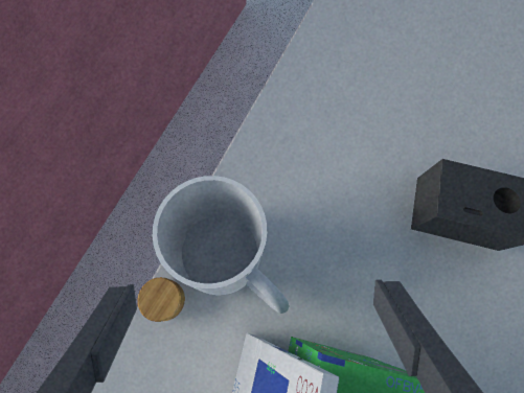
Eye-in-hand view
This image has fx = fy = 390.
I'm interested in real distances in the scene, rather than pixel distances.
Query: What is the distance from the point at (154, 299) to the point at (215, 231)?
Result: Roughly 8.0 centimeters
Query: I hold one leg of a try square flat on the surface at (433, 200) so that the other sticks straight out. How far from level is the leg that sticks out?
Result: Roughly 1°
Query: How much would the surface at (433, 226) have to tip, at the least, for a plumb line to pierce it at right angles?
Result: Roughly 90°
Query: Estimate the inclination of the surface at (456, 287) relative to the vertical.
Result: Roughly 90°
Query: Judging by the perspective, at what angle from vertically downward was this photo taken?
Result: Roughly 16°
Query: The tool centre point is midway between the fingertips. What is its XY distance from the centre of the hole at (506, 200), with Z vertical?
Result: Roughly 22.8 centimeters
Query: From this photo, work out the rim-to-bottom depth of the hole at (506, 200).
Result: Roughly 1.7 centimeters
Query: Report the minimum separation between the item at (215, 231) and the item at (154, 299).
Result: Roughly 0.8 centimeters
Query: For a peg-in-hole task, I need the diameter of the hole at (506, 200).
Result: Roughly 2.3 centimeters
